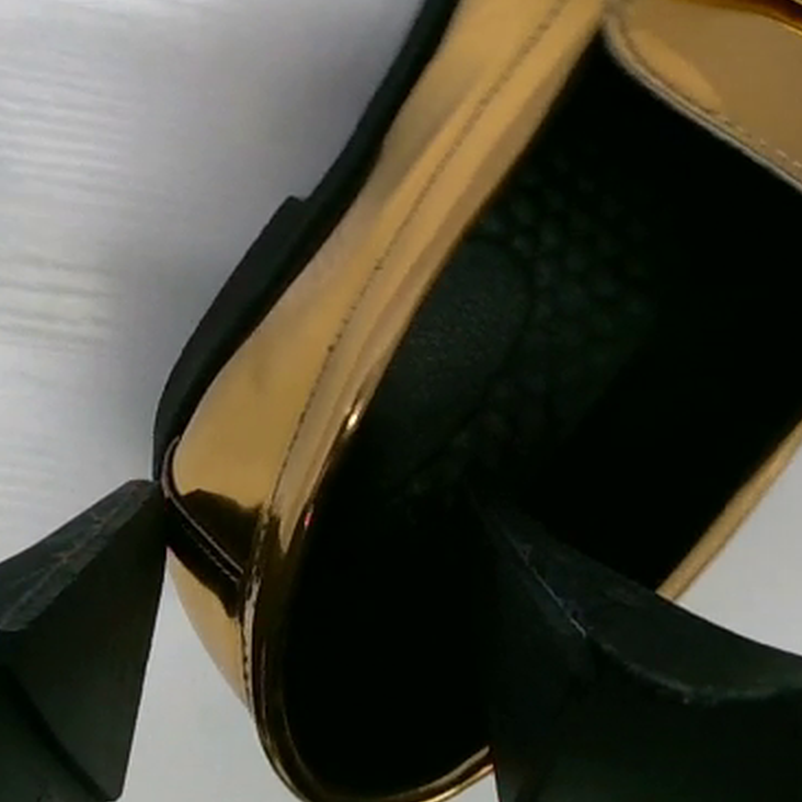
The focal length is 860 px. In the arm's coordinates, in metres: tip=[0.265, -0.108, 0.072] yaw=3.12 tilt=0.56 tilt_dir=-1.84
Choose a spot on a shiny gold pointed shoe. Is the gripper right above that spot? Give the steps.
Shiny gold pointed shoe: at (774, 73)
Where the gripper would land: (283, 387)
Offset right in the picture ≈ 0.058 m
Offset up in the picture ≈ 0.068 m
Picture right, in the arm's axes = (cos(yaw), sin(yaw)) = (cos(3.12), sin(3.12)) = (-1.000, 0.022)
Picture up, in the arm's axes = (-sin(yaw), cos(yaw)) = (-0.022, -1.000)
Move = offset right * picture right + offset up * picture up = 0.058 * (-1.000, 0.022) + 0.068 * (-0.022, -1.000) = (-0.059, -0.067) m
Target = tip + move = (0.265, -0.108) + (-0.059, -0.067) = (0.206, -0.175) m
Distance to move = sqrt((-0.059)^2 + (-0.067)^2) = 0.089 m
Lined up (within 0.02 m)? 0.089 >= 0.02, so no
